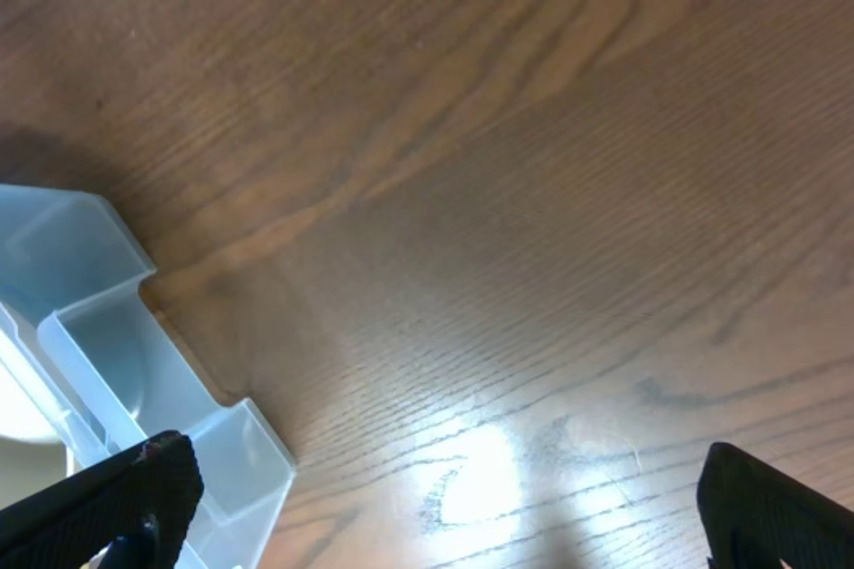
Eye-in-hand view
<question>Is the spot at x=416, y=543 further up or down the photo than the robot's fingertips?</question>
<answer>Down.</answer>
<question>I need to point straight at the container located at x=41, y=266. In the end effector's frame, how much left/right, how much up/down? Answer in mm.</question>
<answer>213 mm to the left, 32 mm down.</answer>
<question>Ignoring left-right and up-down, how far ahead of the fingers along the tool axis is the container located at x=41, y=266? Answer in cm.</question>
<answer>18.3 cm.</answer>
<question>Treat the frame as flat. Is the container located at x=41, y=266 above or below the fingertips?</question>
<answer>Above.</answer>
